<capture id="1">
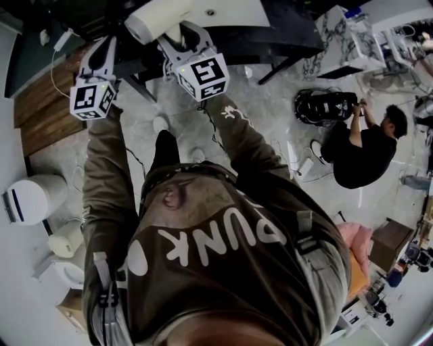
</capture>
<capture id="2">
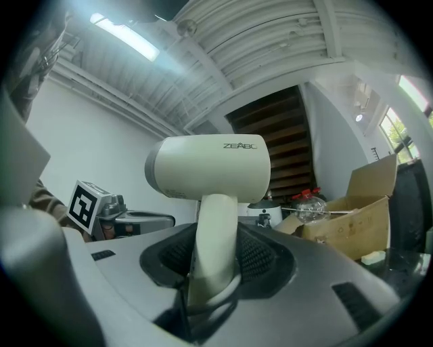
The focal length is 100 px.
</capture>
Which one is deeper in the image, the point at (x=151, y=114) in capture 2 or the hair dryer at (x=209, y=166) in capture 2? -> point at (x=151, y=114) in capture 2
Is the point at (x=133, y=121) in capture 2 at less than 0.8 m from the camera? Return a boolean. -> false
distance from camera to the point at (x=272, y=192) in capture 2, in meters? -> 2.33
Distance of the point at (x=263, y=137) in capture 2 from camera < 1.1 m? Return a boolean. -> false
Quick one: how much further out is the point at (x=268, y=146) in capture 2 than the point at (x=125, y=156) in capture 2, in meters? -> 0.47
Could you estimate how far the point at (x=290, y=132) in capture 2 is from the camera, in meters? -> 1.47
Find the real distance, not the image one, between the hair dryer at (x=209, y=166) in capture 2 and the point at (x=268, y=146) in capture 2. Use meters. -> 2.10
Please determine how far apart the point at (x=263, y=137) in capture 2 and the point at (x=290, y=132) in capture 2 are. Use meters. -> 0.48
